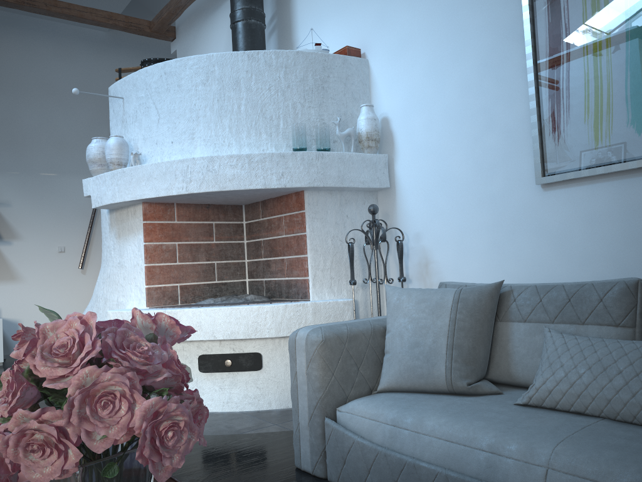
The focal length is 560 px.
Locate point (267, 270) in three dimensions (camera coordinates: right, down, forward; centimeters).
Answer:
(-38, 21, 396)

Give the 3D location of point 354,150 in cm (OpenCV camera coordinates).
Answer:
(23, -61, 379)

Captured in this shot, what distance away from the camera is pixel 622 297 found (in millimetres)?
1946

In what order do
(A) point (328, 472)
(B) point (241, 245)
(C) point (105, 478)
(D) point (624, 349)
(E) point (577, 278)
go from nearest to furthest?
(C) point (105, 478) < (D) point (624, 349) < (A) point (328, 472) < (E) point (577, 278) < (B) point (241, 245)

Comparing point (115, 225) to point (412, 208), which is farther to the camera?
point (115, 225)

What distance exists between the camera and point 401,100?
3.66m

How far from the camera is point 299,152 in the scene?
11.4ft

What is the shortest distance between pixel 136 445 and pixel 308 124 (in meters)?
3.21

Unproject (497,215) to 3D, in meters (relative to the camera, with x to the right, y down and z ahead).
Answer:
(0.98, -0.14, 3.08)

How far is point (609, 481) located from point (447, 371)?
30.9 inches

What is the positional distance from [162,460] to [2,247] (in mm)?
7152

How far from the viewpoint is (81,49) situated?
24.2 feet

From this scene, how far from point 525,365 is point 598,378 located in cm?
42

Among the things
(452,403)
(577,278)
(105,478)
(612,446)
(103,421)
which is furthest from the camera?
(577,278)

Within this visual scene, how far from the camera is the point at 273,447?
271 centimetres

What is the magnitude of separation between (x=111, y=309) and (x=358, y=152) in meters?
2.10

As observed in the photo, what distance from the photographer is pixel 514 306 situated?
2.26m

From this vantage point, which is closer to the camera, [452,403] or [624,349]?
[624,349]

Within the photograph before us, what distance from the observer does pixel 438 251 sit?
3424 mm

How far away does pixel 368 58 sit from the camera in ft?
12.8

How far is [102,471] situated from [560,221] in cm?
268

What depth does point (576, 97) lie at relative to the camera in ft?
8.78

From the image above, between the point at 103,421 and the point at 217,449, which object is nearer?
the point at 103,421
